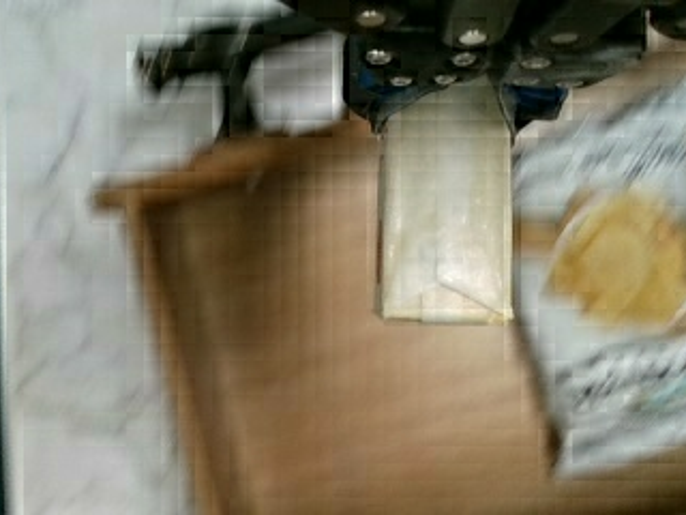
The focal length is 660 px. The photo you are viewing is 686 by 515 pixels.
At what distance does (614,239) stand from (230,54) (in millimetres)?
208

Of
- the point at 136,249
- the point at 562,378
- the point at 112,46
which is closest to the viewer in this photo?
the point at 136,249

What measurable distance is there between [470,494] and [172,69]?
0.935ft

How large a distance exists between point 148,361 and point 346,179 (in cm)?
16.8

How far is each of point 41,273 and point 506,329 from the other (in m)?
0.28

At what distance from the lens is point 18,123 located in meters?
0.40

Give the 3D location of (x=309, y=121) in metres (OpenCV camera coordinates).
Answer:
(-0.020, -0.082, 0.394)

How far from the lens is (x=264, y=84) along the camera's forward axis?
37.9 cm

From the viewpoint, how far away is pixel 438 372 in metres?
0.38

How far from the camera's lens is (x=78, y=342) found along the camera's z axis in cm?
40.8

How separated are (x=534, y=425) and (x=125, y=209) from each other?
257 mm

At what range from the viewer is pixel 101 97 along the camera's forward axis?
39.8 cm

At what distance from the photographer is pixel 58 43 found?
1.296ft

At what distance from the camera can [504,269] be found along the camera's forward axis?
16.2 cm

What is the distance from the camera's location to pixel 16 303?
0.41 m

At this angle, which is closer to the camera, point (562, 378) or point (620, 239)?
point (620, 239)

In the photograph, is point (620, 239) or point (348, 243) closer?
point (620, 239)

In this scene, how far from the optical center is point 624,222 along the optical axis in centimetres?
33.0

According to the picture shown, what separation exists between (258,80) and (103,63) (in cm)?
9.9

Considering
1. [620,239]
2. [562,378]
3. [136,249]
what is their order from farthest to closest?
1. [562,378]
2. [620,239]
3. [136,249]

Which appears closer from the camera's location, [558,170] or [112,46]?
[558,170]

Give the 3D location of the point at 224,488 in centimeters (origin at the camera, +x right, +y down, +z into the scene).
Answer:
(-6.6, 12.8, 36.8)

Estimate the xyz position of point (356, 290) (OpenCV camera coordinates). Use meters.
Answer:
(0.008, 0.019, 0.379)
